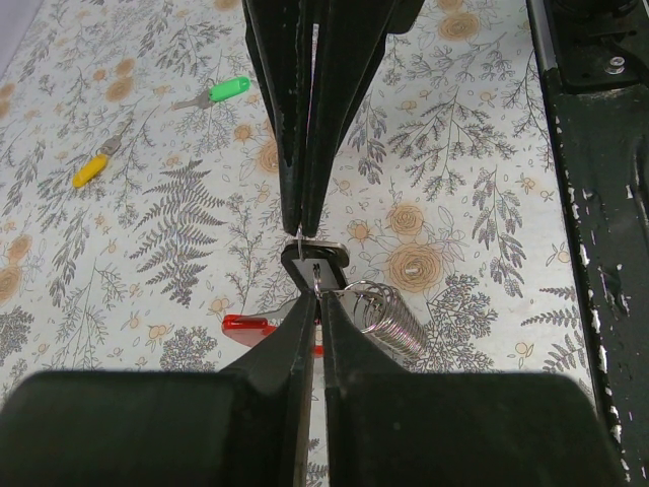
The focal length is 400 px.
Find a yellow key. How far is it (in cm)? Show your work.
Position in the image: (97, 162)
Endpoints: (73, 185), (107, 155)
Apparent size = √((107 − 73)² + (185 − 155)²) = 45 px
True size ≈ 4.9 cm
Depth = focal length × true size / apparent size = 400 × 4.9 / 45 = 43.6 cm
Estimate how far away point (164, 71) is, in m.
0.478
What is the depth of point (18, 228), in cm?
42.8
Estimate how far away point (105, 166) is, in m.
0.433
